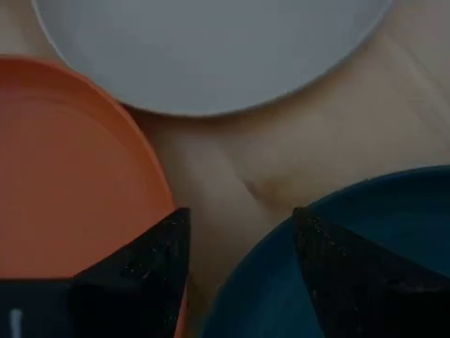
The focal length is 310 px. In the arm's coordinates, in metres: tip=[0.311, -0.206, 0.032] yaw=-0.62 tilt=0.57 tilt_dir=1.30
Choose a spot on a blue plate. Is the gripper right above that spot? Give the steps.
Blue plate: pixel (438, 211)
Spot straight below the gripper: (257, 225)
Offset right in the image ≈ 0.075 m
Offset up in the image ≈ 0.005 m
Image right, in the arm's axes = (cos(yaw), sin(yaw)) = (cos(-0.62), sin(-0.62)) = (0.814, -0.581)
Image up, in the arm's axes = (-sin(yaw), cos(yaw)) = (0.581, 0.814)
Move = offset right · image right + offset up · image up = 0.075 · (0.814, -0.581) + 0.005 · (0.581, 0.814) = (0.064, -0.040) m
Goal = tip + move = (0.311, -0.206) + (0.064, -0.040) = (0.375, -0.246) m
Length of the move = √(0.064² + (-0.040)²) = 0.075 m
Lined up (within 0.02 m)? 0.075 ≥ 0.02, so no
